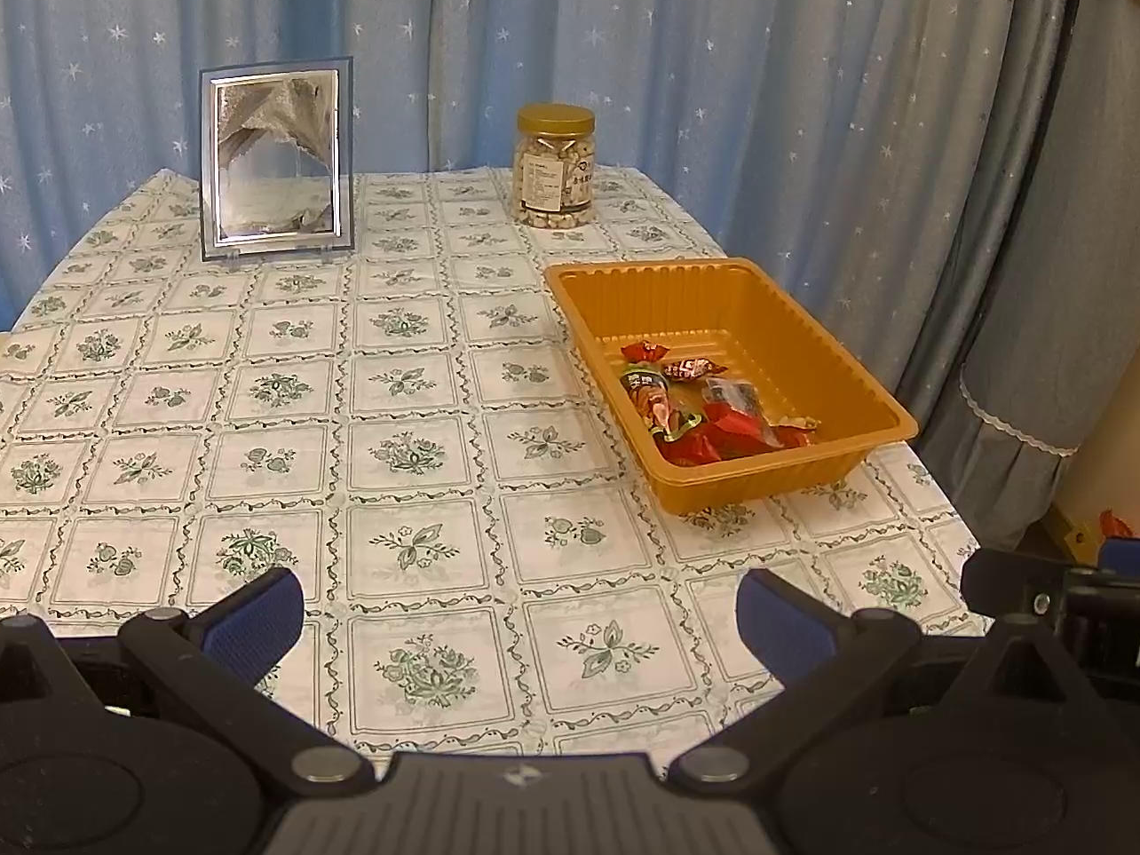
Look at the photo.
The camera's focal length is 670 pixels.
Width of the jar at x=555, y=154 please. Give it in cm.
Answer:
9.5 centimetres
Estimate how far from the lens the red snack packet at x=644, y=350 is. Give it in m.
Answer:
0.552 metres
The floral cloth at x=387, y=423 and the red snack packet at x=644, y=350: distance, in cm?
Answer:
22.1 centimetres
